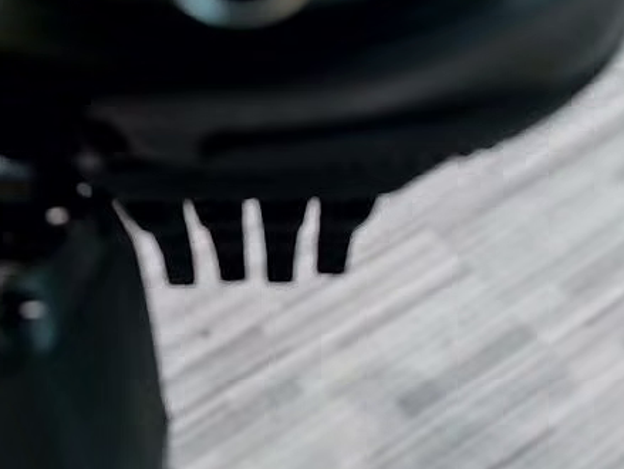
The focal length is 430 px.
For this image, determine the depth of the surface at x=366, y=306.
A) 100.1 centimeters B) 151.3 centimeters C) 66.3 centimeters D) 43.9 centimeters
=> C
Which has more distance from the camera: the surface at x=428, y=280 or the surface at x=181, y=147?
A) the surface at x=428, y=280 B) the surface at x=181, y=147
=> A
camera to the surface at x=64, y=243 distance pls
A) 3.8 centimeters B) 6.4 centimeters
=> B
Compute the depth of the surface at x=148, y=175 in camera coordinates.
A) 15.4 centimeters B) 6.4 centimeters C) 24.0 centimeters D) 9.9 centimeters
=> B
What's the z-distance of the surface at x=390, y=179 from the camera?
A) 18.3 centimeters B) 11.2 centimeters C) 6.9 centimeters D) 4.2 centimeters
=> C
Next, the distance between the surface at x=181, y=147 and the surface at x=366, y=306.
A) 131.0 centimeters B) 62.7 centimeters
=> B
